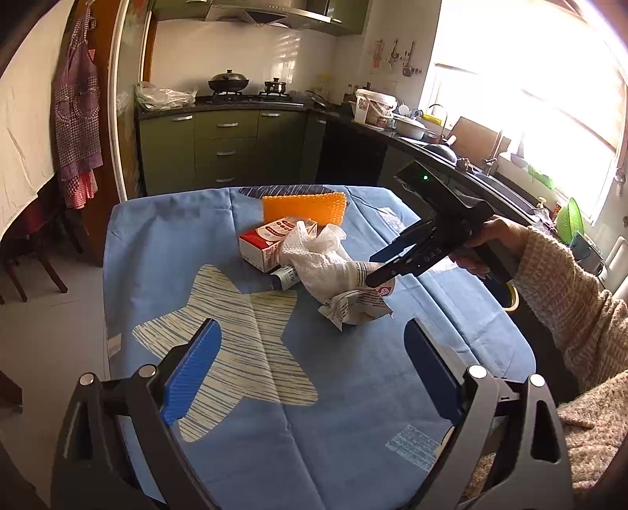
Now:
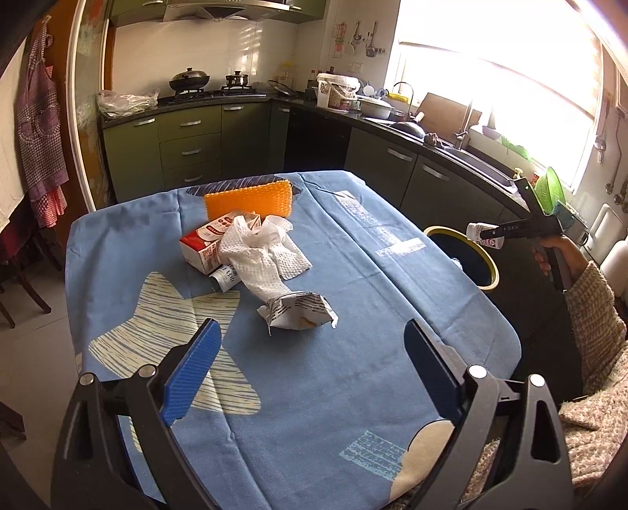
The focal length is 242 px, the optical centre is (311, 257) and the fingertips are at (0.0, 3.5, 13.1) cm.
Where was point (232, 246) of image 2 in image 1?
[293, 248]
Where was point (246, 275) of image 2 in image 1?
[307, 277]
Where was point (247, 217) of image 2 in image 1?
[306, 223]
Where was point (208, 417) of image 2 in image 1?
[265, 407]
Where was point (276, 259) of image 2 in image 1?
[334, 265]
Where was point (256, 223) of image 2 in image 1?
[313, 229]
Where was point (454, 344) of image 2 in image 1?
[480, 353]
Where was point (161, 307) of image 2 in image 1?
[217, 299]
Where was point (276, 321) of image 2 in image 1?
[341, 318]
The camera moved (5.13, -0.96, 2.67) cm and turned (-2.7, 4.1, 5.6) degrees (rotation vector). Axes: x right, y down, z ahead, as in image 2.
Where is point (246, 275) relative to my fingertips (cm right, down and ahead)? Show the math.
Match in image 1: (307, 277)
Lens distortion: small
With the camera's turn undone = (307, 277) rotated by (2.7, -4.1, -5.6) degrees = (291, 267)
Shift in x = 291 − 246 = 45 px
Pixels from centre = 291 − 311 = -20 px
Depth = (focal length × move right − pixels from centre × move ahead) / shift = (242 × 5.13 − (-20) × 2.67) / 45 = (1241.46 − (-53.4)) / 45 = 1294.86 / 45 = 28.8 cm
Right of the camera ≈ -7.9 cm
Down from the camera ≈ 2.3 cm
From the fingertips = (right, down, depth) − fingertips = (-7.9, 2.3, 28.8) − (0.0, 3.5, 13.1) = (-7.9, -1.2, 15.7) cm
Between the fingers? no
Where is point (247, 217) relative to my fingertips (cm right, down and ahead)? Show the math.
Match in image 1: (306, 223)
Lens distortion: small
With the camera's turn undone = (306, 223) rotated by (2.7, -4.1, -5.6) degrees = (285, 213)
Shift in x = 285 − 247 = 38 px
Pixels from centre = 285 − 311 = -26 px
Depth = (focal length × move right − pixels from centre × move ahead) / shift = (242 × 5.13 − (-26) × 2.67) / 38 = (1241.46 − (-69.42)) / 38 = 1310.88 / 38 = 34.5 cm
Right of the camera ≈ -9.5 cm
Down from the camera ≈ -5.8 cm
From the fingertips = (right, down, depth) − fingertips = (-9.5, -5.8, 34.5) − (0.0, 3.5, 13.1) = (-9.5, -9.3, 21.4) cm
Between the fingers? no
